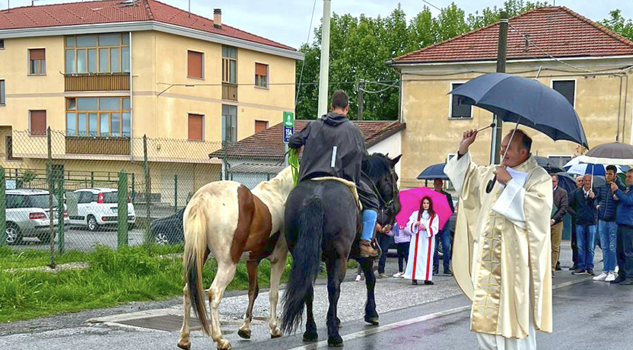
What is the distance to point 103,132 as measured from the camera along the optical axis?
136ft

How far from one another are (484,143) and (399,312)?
25.1 m

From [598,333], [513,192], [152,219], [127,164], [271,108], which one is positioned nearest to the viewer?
[513,192]

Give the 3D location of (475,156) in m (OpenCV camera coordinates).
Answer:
(7.15, -0.85, 33.64)

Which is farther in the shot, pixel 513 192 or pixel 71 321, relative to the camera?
pixel 71 321

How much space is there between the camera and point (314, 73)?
61020 millimetres

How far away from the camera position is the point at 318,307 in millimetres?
9421

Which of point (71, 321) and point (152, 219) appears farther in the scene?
point (152, 219)

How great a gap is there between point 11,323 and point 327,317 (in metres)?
3.68

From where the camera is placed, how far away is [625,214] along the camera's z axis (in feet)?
40.1

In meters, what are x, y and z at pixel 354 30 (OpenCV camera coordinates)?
(2.86, -10.91, 56.90)

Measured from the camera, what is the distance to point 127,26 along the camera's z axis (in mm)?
39262

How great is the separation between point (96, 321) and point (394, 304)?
367cm

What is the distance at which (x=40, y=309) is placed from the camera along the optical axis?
9.22 metres

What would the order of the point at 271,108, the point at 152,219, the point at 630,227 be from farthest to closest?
the point at 271,108 > the point at 152,219 > the point at 630,227

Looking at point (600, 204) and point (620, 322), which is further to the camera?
point (600, 204)

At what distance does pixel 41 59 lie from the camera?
42.6 meters

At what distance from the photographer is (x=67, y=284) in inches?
403

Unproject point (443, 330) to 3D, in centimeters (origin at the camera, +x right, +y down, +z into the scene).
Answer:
(135, 165, 807)

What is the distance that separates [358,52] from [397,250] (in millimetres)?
43572

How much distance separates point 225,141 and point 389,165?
5.59 m

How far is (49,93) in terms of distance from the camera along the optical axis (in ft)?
139

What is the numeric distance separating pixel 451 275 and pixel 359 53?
4378 cm
